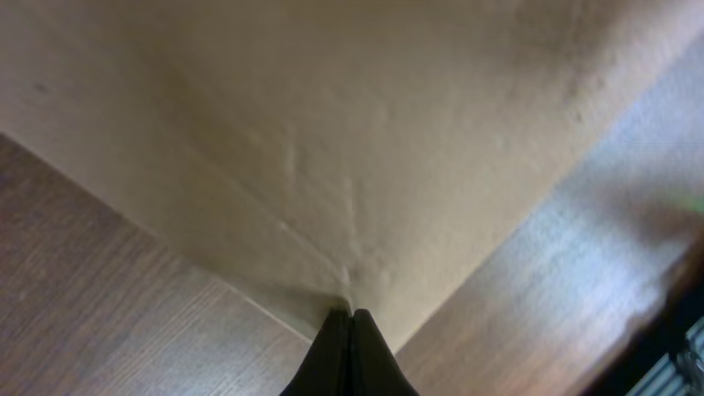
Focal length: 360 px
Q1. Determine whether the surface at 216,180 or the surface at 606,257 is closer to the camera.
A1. the surface at 216,180

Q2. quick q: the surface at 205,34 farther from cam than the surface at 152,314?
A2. no

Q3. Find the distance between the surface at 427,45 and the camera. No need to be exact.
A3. roughly 18 cm

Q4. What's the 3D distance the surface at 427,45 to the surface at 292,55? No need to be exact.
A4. roughly 7 cm

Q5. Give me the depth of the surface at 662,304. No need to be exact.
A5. roughly 31 cm

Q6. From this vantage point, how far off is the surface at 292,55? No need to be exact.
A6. roughly 16 cm

